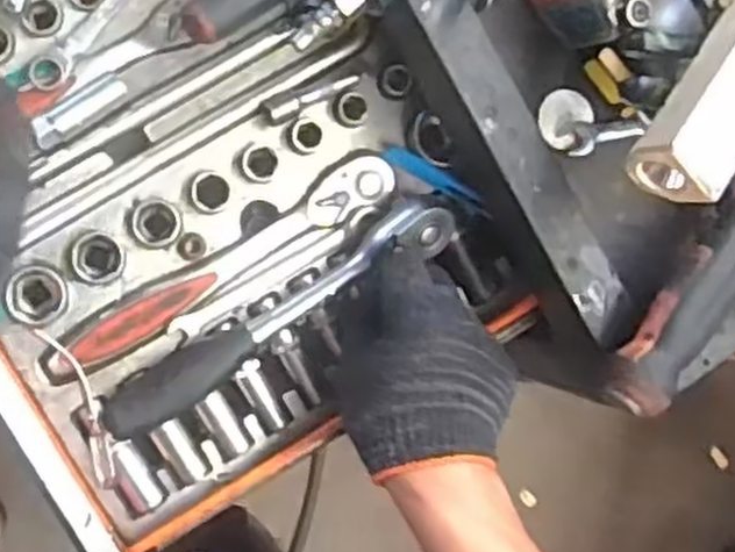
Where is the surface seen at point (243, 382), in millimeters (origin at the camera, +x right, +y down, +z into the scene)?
(-83, 70, 583)

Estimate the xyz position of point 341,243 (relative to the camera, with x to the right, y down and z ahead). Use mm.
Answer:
(-20, -22, 590)

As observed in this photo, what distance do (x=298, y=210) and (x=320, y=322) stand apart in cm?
7.6

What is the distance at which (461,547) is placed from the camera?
49.1 centimetres

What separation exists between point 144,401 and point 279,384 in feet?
0.305

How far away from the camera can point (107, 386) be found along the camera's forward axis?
0.551 meters

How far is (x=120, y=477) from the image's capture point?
56.1 centimetres

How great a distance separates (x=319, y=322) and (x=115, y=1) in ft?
0.794

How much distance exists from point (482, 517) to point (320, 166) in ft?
0.792

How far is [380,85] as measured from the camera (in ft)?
1.951

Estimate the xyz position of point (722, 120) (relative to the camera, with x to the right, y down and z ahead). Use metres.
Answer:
(0.188, -0.084, 0.506)

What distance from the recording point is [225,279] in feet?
1.873

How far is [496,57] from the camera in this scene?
52.5cm

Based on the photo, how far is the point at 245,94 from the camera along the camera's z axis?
1.875ft

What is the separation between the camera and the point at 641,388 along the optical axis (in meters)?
0.511

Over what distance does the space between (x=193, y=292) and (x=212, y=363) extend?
0.157 feet

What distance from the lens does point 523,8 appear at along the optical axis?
549 millimetres

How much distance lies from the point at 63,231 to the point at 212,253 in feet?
0.310
